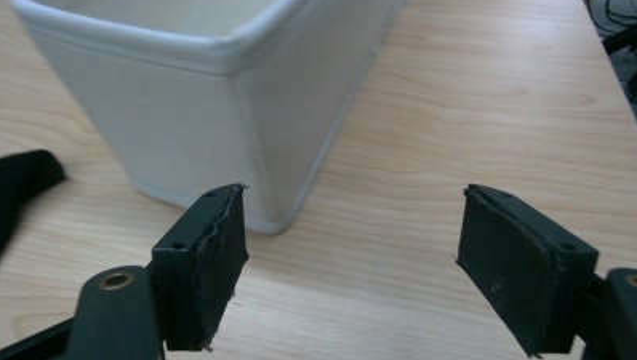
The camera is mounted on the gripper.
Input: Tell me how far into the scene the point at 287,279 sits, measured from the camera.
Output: Depth: 162 millimeters.
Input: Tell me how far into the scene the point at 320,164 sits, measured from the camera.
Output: Depth: 204 millimeters.
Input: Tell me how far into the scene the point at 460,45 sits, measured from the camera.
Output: Depth: 282 millimeters.
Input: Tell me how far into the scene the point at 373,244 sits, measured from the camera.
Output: Depth: 172 millimeters.
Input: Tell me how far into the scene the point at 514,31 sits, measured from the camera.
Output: Depth: 294 millimeters.
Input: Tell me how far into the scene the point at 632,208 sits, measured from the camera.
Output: Depth: 178 millimeters.
